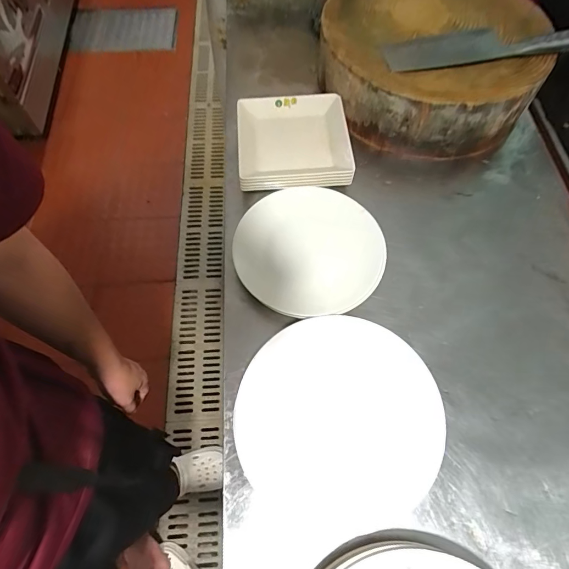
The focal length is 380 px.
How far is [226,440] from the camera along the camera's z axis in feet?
1.606

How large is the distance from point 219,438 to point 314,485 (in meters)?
0.874

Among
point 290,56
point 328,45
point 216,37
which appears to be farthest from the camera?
point 216,37

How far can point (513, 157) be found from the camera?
0.735m

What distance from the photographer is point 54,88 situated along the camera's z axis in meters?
2.181

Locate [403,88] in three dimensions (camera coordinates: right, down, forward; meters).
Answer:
(0.196, -0.324, 0.631)

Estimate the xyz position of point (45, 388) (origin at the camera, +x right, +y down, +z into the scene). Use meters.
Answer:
(-0.265, 0.116, 0.429)

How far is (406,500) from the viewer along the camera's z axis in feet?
1.450

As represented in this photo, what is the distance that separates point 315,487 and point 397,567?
117 mm

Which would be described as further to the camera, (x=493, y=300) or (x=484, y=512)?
(x=493, y=300)

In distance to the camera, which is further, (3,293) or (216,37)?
(216,37)

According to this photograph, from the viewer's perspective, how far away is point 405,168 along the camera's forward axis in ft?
2.300

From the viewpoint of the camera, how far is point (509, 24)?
2.472 feet

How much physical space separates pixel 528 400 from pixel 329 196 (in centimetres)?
40.7

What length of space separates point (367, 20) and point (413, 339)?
61.6 cm

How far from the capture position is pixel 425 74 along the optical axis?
655mm

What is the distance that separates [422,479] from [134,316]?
1307mm

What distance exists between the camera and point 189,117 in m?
2.095

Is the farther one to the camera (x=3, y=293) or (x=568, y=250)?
(x=568, y=250)

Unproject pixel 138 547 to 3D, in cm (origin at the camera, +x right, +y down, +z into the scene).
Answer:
(-40.3, 72.5, 105.7)

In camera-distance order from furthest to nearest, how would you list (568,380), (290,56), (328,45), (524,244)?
(290,56)
(328,45)
(524,244)
(568,380)

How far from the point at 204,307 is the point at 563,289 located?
1.156m

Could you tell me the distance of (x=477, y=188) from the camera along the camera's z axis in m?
0.676
